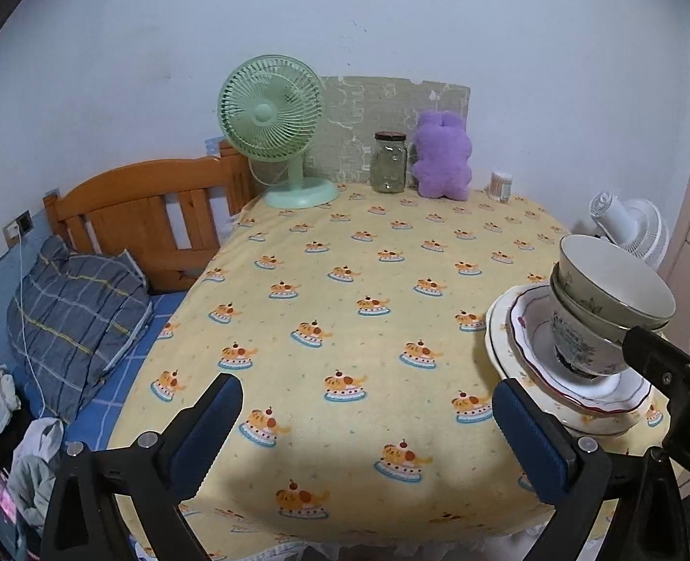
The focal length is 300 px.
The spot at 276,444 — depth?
Around 8.3in.

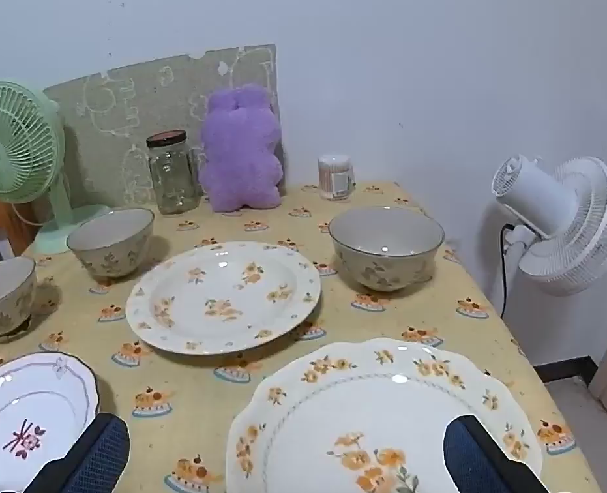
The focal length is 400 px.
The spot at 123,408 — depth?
Around 12.0in.

